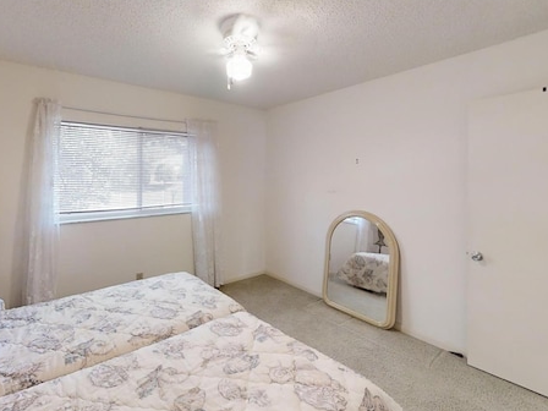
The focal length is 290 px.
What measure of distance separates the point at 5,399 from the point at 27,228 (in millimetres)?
1859

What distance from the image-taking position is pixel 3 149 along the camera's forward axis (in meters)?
2.17

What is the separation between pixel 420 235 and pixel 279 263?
188cm

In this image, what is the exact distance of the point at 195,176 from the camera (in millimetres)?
3339

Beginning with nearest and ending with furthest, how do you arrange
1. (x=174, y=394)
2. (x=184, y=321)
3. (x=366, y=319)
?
(x=174, y=394) → (x=184, y=321) → (x=366, y=319)

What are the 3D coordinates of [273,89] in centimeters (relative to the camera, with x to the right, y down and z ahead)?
(-3, -127, 318)

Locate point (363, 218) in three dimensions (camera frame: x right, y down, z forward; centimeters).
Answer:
(88, 13, 306)

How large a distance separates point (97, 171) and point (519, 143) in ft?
11.3

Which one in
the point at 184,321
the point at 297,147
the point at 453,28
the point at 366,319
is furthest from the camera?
the point at 297,147

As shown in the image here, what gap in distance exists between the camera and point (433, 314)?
2644mm

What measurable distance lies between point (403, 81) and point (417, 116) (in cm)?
36

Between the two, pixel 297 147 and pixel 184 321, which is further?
pixel 297 147

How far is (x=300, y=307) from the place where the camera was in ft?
10.6

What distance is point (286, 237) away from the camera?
3.95 m

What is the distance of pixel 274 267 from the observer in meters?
4.12

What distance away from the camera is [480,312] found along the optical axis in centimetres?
231

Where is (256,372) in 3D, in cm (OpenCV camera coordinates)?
(-9, 71, 122)

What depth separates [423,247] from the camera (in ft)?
8.88

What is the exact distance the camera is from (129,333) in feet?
4.80

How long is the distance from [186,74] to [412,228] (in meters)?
2.50

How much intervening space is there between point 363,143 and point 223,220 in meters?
1.89

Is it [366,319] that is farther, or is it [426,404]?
[366,319]

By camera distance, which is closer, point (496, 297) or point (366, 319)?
point (496, 297)
